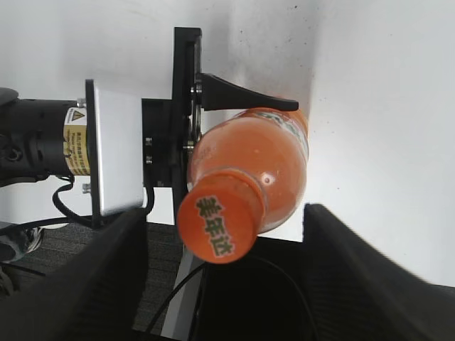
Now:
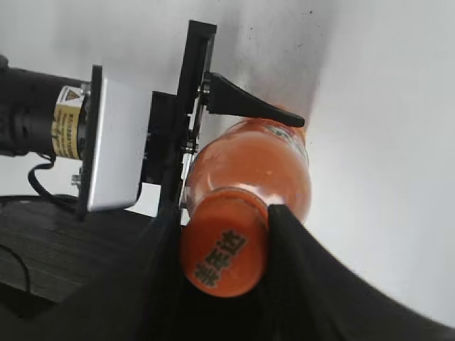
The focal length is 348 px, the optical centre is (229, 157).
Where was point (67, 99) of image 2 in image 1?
[73, 119]
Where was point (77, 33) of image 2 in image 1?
[81, 60]
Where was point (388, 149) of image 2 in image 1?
[391, 128]
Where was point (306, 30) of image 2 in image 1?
[293, 24]
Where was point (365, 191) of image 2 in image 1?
[373, 173]
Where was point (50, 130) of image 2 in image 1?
[62, 150]
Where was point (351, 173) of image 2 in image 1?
[357, 157]
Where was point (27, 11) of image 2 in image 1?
[33, 46]
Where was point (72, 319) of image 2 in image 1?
on the gripper
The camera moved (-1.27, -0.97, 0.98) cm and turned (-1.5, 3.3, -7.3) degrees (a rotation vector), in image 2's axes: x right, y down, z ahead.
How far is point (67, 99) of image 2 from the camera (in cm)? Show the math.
Match in image 1: (73, 119)
Lens distortion: small
Without the rotation = (73, 119) rotated by (1.5, -3.3, 7.3) degrees = (55, 87)
Disparity in x = 55 - 67 = -12 px
Pixels from centre = 55 - 229 = -174 px
Depth = (focal length · move right - pixels from centre · move ahead) / disparity = (348 · (-1.27) - (-174) · 0.98) / (-12) = (-441.96 - (-170.52)) / (-12) = -271.44 / (-12) = 22.6 cm
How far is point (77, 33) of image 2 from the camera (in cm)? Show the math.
Match in image 1: (81, 60)
Lens distortion: small
Without the rotation = (81, 60) rotated by (1.5, -3.3, 7.3) degrees = (70, 27)
Disparity in x = 70 - 77 = -7 px, too small to triangulate
Depth by eye ≈ 37.6 cm
